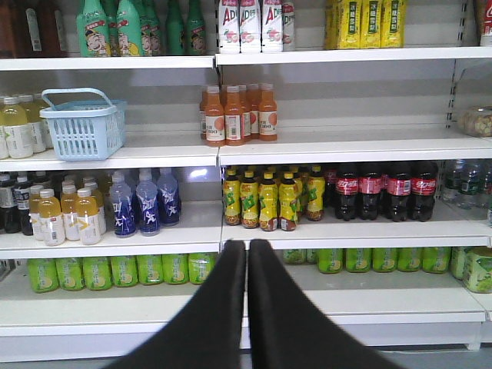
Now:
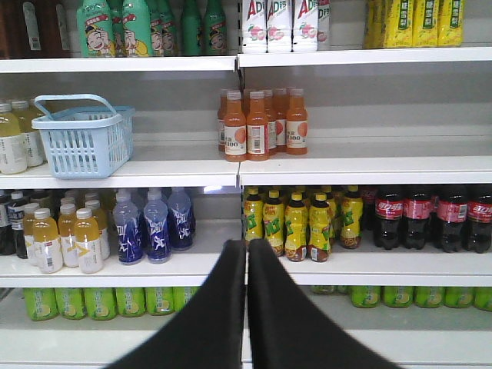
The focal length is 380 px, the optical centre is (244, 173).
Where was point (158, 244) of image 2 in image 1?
[149, 219]
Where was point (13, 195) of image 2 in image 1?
[19, 179]
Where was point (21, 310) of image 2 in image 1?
[25, 285]
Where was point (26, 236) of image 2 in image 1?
[32, 214]
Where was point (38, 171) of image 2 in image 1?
[42, 156]
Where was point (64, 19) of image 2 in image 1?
[62, 23]
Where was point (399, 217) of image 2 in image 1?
[355, 192]
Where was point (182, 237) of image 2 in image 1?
[170, 214]
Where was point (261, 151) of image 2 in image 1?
[237, 137]
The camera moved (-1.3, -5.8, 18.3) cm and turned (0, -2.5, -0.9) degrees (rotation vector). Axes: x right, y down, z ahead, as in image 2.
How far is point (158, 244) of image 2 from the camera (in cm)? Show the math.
Same point in image 1: (149, 219)
Lens distortion: small
Corrected for the turn = (149, 219) rotated by (0, 2.5, 0.9) degrees = (166, 217)
Disparity in y = 217 − 244 = -27 px
Pixels from centre = 217 − 173 = 44 px
Depth = (focal length × move down − pixels from centre × move ahead) / disparity = (380 × (-5.8) − 44 × 18.3) / (-27) = (-2204 − 805.2) / (-27) = -3009.2 / (-27) = 111.5 cm
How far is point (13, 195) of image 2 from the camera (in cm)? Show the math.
Same point in image 1: (19, 179)
Lens distortion: small
Corrected for the turn = (19, 179) rotated by (0, 2.5, 0.9) degrees = (41, 176)
Disparity in x = 41 − 13 = 28 px
Pixels from centre = 41 − 244 = -203 px
Depth = (focal length × move right − pixels from centre × move ahead) / disparity = (380 × (-1.3) − (-203) × 18.3) / 28 = (-494 − (-3714.9)) / 28 = 3220.9 / 28 = 115.0 cm
